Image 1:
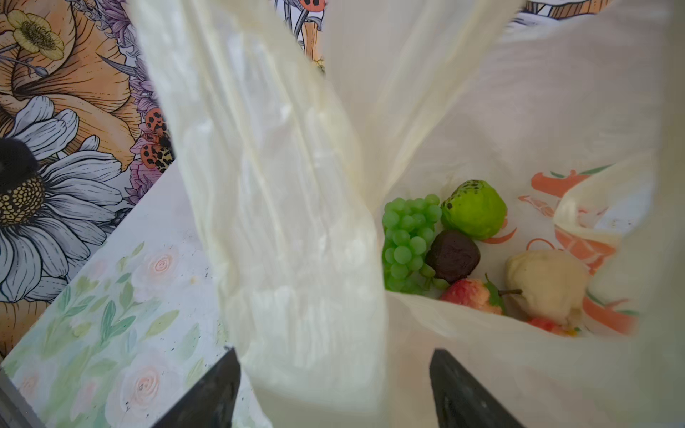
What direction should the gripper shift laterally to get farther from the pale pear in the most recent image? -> left
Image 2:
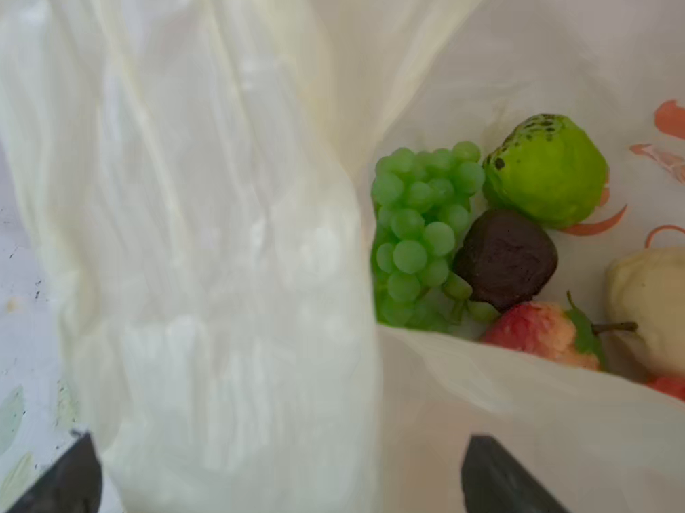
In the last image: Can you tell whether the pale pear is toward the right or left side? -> right
